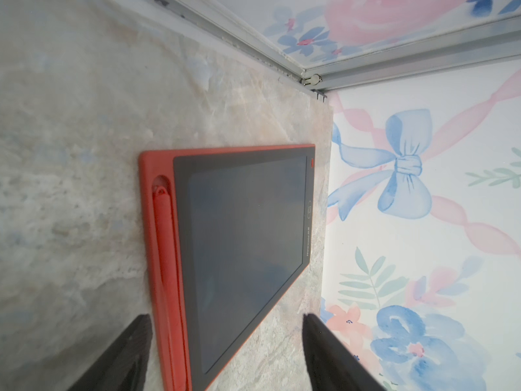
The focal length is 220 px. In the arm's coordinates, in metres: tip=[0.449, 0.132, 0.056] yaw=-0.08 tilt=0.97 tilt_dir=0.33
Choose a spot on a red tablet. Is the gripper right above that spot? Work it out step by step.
Red tablet: pixel (227, 201)
Spot straight below the gripper: (176, 295)
Offset right in the picture ≈ 0.043 m
Offset up in the picture ≈ 0.042 m
Picture right, in the arm's axes = (cos(yaw), sin(yaw)) = (cos(-0.08), sin(-0.08)) = (0.997, -0.080)
Picture up, in the arm's axes = (-sin(yaw), cos(yaw)) = (0.080, 0.997)
Move = offset right × picture right + offset up × picture up = 0.043 × (0.997, -0.080) + 0.042 × (0.080, 0.997) = (0.046, 0.038) m
Goal = tip + move = (0.449, 0.132) + (0.046, 0.038) = (0.495, 0.170) m
Distance to move = √(0.046² + 0.038²) = 0.060 m
Lined up (within 0.02 m)? 0.060 ≥ 0.02, so no
